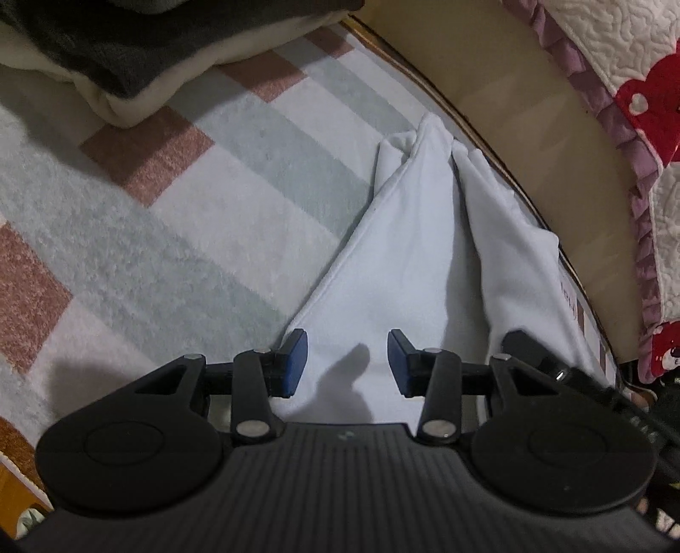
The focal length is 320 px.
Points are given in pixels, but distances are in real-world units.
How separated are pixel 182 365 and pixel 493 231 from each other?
23.2 cm

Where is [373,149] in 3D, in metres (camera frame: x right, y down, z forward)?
(0.027, -0.104, 0.273)

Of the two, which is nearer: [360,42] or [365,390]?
[365,390]

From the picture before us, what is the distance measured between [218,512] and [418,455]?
39mm

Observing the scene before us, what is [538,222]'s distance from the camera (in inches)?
18.10

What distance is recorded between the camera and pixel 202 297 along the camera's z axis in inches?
6.11

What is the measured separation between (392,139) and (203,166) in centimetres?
17.3

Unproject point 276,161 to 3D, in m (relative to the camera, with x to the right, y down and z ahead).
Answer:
(-0.047, -0.073, 0.210)

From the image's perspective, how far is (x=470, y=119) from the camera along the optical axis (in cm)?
42.9

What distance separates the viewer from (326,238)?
0.21 metres

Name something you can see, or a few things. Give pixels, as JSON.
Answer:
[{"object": "white garment", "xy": [408, 264]}]

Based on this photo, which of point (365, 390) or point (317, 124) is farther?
point (317, 124)

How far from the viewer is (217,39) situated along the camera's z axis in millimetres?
137

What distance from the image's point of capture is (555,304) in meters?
0.19

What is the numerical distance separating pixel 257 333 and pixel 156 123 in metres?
0.15

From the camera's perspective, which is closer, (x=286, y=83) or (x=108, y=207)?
(x=108, y=207)

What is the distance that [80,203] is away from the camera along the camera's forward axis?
12.8 cm

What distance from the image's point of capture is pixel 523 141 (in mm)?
411
